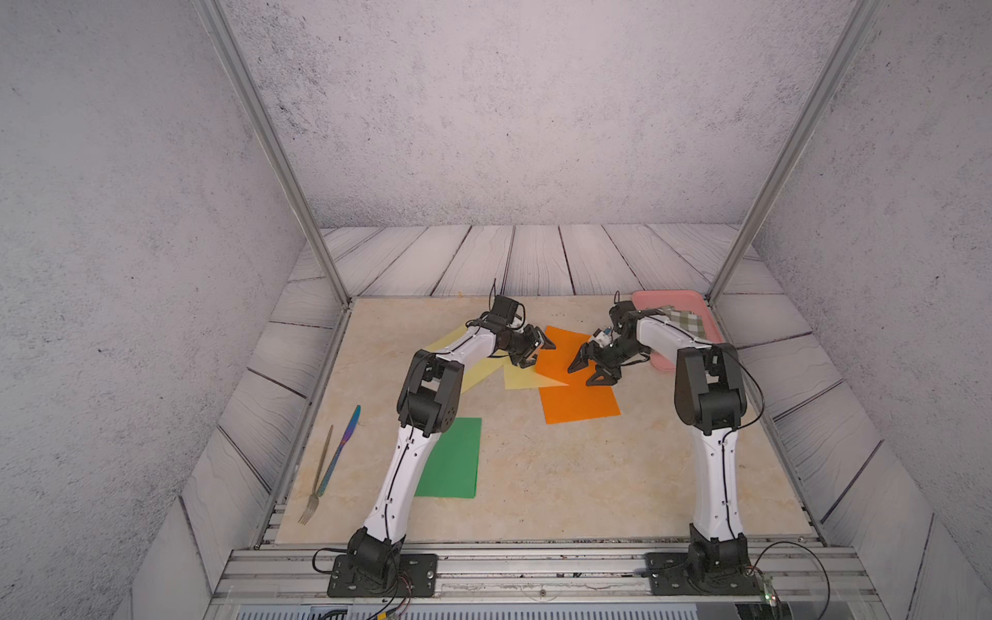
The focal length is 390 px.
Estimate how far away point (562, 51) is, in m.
0.777
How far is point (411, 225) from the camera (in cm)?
107.8
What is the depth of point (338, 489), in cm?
85.5
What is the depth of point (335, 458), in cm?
90.4
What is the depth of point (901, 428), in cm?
67.8
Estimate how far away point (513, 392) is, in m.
1.022
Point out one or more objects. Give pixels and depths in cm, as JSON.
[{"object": "green paper sheet front", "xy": [455, 447], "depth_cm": 70.8}, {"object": "iridescent blue knife", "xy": [352, 424], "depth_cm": 96.2}, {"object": "aluminium front rail", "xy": [476, 581], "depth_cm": 74.5}]
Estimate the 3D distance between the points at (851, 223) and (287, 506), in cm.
130.1
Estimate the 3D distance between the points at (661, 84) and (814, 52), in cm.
29.4
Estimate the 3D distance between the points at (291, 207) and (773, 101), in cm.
114.9
